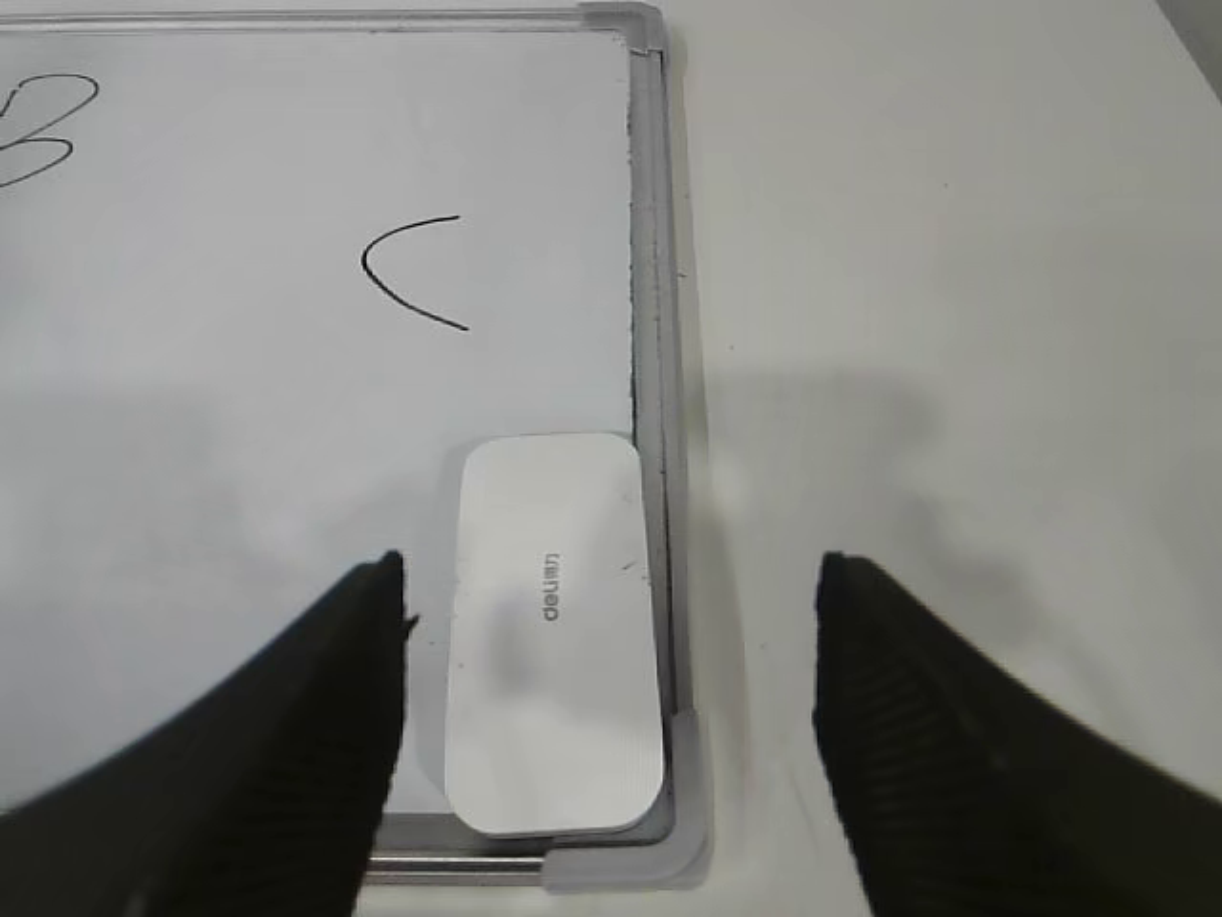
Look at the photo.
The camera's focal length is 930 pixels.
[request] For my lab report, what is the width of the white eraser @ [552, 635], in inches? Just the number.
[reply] 2.4
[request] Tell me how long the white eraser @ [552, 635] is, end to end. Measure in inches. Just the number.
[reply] 5.2
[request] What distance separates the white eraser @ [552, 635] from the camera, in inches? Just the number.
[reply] 11.0
